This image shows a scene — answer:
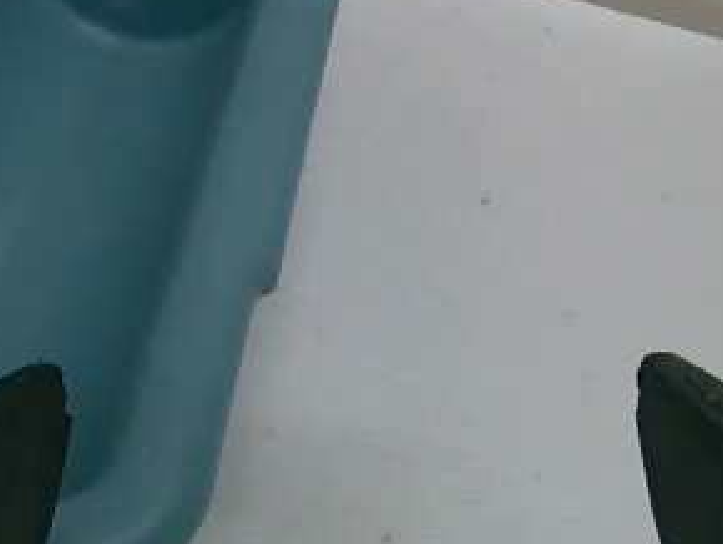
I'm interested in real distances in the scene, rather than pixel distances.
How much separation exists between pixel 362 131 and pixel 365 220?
0.051 m

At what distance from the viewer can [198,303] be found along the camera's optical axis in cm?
21.1

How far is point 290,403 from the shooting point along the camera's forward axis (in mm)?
307

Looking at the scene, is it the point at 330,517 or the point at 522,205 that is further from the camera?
the point at 522,205

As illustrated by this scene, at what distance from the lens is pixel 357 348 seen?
325mm

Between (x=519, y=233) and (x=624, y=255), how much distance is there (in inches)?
1.66

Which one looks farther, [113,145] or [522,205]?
[522,205]

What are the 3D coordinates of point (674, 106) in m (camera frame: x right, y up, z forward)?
(0.147, 0.078, 0.458)

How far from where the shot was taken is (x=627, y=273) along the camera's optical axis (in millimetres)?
373

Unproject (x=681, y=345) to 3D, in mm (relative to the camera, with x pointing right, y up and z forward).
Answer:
(116, -27, 353)

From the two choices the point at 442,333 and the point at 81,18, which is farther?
the point at 81,18

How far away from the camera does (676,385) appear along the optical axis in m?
0.129

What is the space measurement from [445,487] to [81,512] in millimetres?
145

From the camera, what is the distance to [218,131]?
0.251 meters

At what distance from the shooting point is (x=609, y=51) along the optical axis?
0.480m

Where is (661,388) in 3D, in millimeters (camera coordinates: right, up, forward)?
(41, -16, 135)

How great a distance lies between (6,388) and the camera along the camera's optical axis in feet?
0.427

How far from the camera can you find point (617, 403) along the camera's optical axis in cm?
33.0

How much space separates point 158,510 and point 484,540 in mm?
136

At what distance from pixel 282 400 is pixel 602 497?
0.338 feet

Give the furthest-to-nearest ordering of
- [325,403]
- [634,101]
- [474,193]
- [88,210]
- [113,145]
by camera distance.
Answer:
[634,101] → [474,193] → [113,145] → [88,210] → [325,403]

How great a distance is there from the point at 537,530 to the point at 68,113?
22.2 cm

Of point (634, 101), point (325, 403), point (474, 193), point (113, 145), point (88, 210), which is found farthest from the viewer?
point (634, 101)
